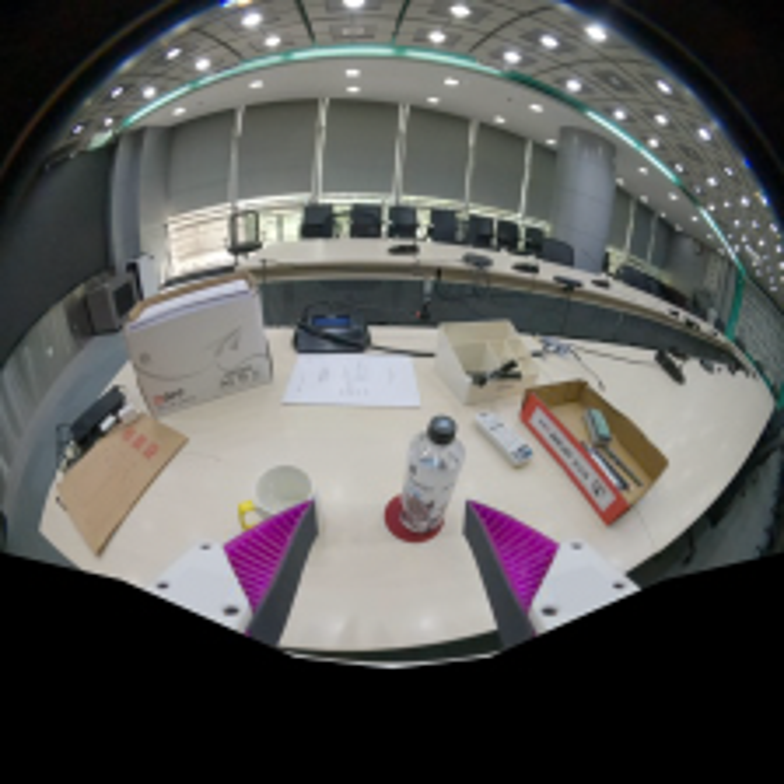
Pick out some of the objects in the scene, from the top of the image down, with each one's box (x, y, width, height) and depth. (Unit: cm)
black office chair: [350, 203, 32, 35]; 424.2 cm
black office chair: [301, 203, 35, 35]; 415.3 cm
black office chair: [388, 206, 32, 32]; 451.0 cm
black office chair: [427, 210, 31, 35]; 436.9 cm
black office chair: [228, 210, 34, 56]; 398.0 cm
black office chair: [466, 214, 28, 34]; 480.1 cm
black office chair: [497, 220, 25, 32]; 514.7 cm
black office chair: [525, 228, 21, 28]; 528.7 cm
black office chair: [539, 238, 35, 28]; 308.8 cm
white cardboard box: [122, 273, 151, 143]; 51.0 cm
black desk phone: [294, 301, 77, 53]; 83.7 cm
beige open box: [434, 318, 105, 88]; 70.9 cm
white paper sheet: [284, 354, 136, 52]; 70.4 cm
red cardboard box: [522, 382, 146, 143]; 67.3 cm
white remote control: [476, 410, 56, 59]; 58.2 cm
clear plastic bottle: [399, 416, 67, 116]; 31.7 cm
white mug: [238, 466, 77, 62]; 39.6 cm
red round coaster: [385, 497, 59, 45]; 44.8 cm

